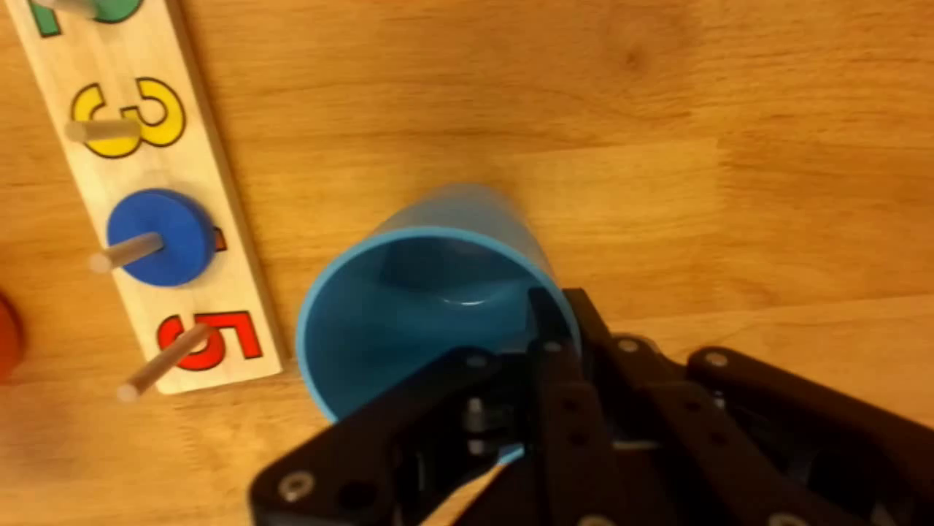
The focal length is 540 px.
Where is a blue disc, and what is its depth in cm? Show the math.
Location: (157, 210)
Opposite edges: (161, 189), (161, 286)
Size in pixels = 286 − 189 = 97 px
Physical size ≈ 3.7 cm
Depth = focal length × physical size ÷ size in pixels = 540 × 3.7 ÷ 97 = 20.6 cm
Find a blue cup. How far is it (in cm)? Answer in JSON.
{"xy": [419, 294], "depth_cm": 21.9}
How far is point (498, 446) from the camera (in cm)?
12.4
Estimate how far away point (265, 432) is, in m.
0.244
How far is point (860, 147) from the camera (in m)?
0.216
